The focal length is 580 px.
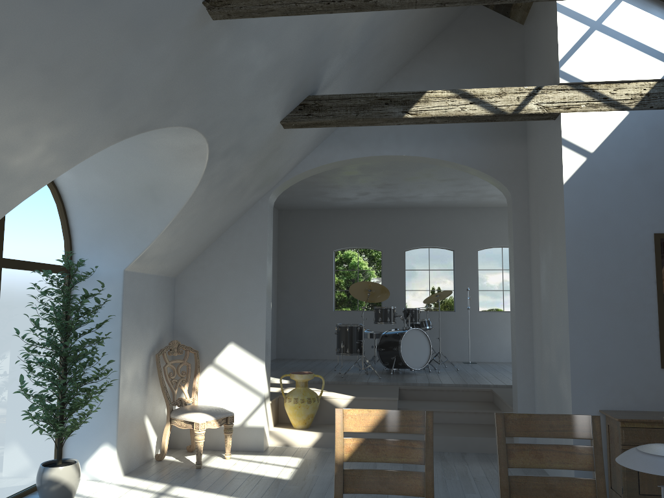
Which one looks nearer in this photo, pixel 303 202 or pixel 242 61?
pixel 242 61

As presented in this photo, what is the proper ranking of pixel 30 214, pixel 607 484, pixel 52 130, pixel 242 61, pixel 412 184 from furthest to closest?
pixel 412 184 > pixel 30 214 > pixel 607 484 > pixel 242 61 > pixel 52 130

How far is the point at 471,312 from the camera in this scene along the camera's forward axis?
35.7ft

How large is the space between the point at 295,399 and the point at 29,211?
10.7 feet

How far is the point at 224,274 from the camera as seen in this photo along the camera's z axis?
6.23 m

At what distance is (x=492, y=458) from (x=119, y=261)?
4078 millimetres

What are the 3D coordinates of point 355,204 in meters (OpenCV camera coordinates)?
(0.44, -0.84, 10.88)

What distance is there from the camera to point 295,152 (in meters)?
5.90

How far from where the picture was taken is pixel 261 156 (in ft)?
17.5

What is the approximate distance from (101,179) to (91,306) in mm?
1146

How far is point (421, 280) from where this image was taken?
11170 millimetres

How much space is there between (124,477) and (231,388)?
139 centimetres

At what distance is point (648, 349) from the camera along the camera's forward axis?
14.6ft

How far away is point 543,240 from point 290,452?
3304 millimetres

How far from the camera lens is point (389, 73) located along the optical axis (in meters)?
6.05

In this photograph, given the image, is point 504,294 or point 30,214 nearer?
point 30,214

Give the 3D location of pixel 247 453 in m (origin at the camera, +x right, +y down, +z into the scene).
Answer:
(-0.87, 2.10, 5.90)

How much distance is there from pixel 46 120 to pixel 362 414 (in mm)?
2160

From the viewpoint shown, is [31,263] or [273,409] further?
[273,409]

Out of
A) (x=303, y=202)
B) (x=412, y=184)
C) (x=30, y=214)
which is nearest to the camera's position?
(x=30, y=214)

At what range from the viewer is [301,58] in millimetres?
4370

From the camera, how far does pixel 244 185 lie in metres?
5.61

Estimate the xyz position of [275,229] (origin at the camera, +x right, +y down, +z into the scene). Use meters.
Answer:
(-1.11, -0.37, 11.27)
